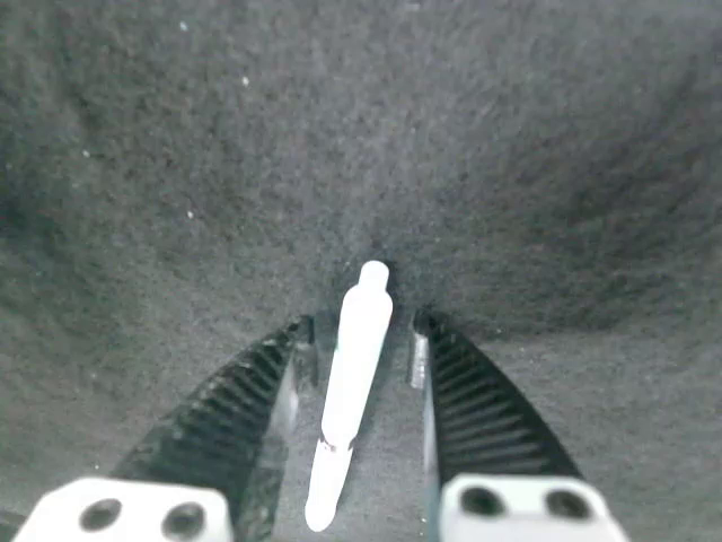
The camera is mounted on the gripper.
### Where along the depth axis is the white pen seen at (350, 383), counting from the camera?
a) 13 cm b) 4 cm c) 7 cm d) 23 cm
a

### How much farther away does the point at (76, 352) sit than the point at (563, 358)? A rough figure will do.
3 cm

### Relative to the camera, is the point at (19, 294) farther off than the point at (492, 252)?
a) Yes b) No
a

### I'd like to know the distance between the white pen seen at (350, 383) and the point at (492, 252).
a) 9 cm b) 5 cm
b

